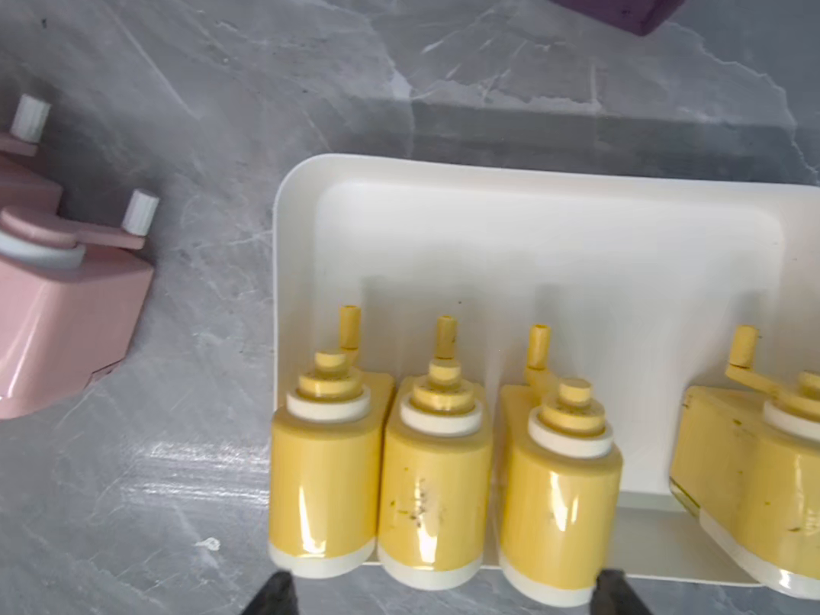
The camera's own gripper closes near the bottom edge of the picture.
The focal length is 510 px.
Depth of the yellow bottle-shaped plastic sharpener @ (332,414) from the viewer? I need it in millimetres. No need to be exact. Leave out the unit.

205

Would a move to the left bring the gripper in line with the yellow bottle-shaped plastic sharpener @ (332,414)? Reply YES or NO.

YES

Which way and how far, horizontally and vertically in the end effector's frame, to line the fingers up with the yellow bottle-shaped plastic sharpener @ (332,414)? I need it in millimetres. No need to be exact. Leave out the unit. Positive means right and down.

(-47, 40)

